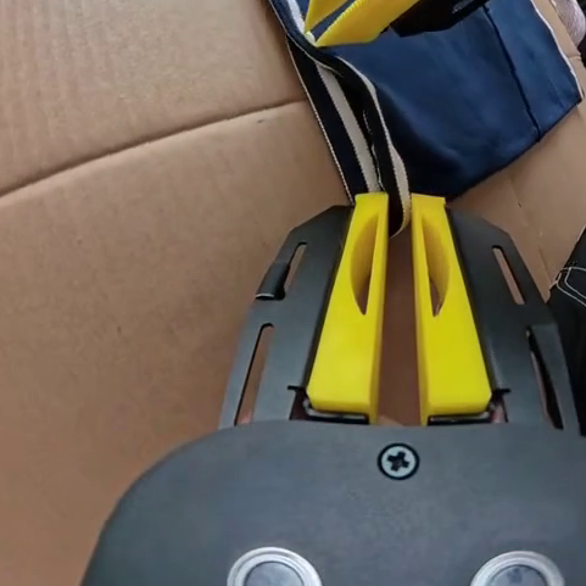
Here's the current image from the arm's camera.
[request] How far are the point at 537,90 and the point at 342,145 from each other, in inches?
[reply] 20.9 inches
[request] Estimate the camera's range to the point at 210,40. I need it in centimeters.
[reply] 24.2 centimeters
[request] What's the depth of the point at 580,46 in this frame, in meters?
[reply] 1.535 meters
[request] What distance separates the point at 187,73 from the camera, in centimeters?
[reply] 23.6 centimeters
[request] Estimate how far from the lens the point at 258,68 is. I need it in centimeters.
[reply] 26.1 centimeters
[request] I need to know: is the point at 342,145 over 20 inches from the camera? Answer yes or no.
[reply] no
